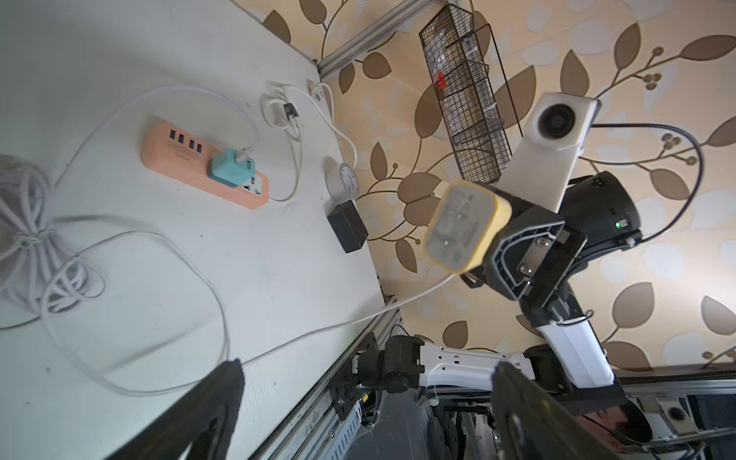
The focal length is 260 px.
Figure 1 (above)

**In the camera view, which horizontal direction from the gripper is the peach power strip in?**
left

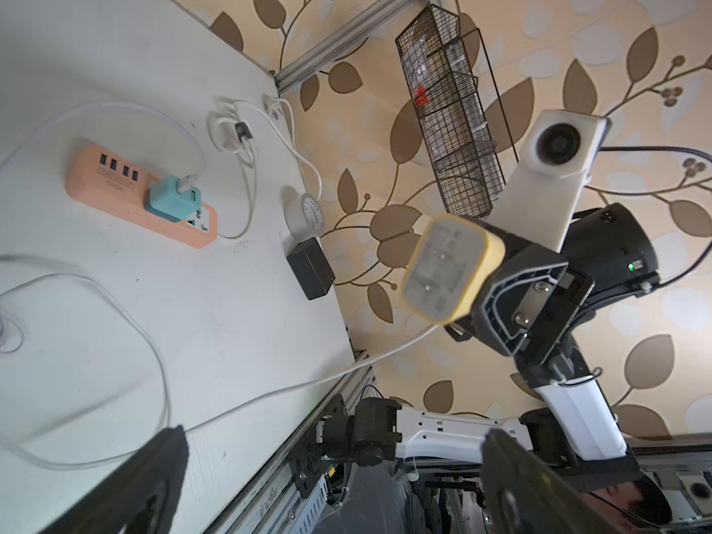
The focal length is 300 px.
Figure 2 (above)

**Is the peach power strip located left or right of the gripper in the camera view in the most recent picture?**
left

